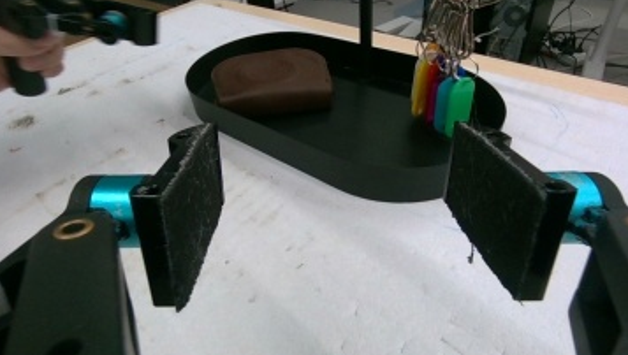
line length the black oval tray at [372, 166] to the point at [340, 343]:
0.104 m.
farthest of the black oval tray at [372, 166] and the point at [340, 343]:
The black oval tray at [372, 166].
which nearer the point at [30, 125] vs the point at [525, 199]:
The point at [525, 199].
